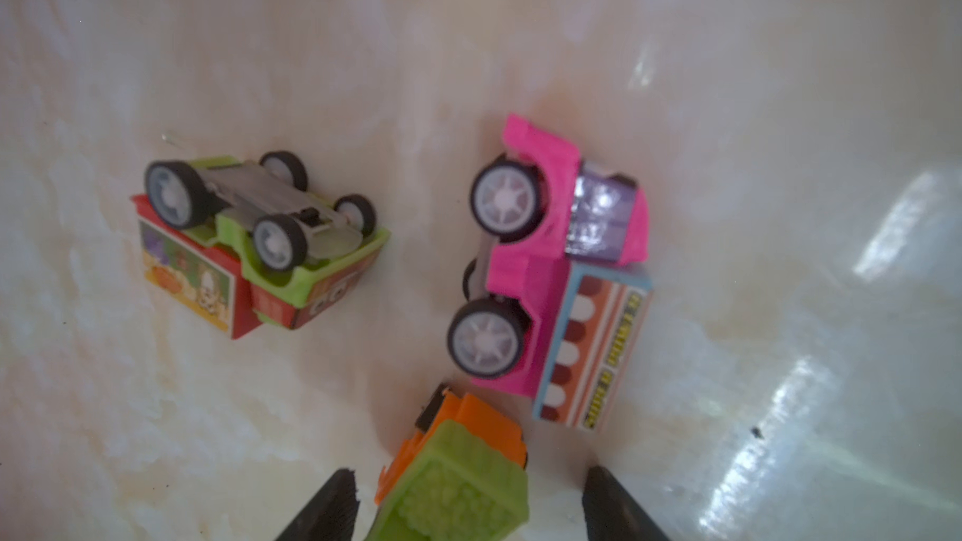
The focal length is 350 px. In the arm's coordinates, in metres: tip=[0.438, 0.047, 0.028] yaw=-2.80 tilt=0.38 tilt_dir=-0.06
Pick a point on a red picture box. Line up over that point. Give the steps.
Red picture box: at (197, 275)
Where the gripper would land: (465, 486)
Error right in the image ≈ -0.060 m
Error up in the image ≈ 0.053 m
Image right, in the arm's axes = (cos(yaw), sin(yaw)) = (cos(-2.80), sin(-2.80)) = (-0.942, -0.335)
Image up, in the arm's axes = (-sin(yaw), cos(yaw)) = (0.335, -0.942)
Move = error right × image right + error up × image up = -0.060 × (-0.942, -0.335) + 0.053 × (0.335, -0.942) = (0.074, -0.030) m
Goal = tip + move = (0.438, 0.047) + (0.074, -0.030) = (0.512, 0.017) m
Distance to move = √(0.074² + (-0.030)²) = 0.080 m
Lined up before moving (within 0.02 m)? 0.080 ≥ 0.02, so no
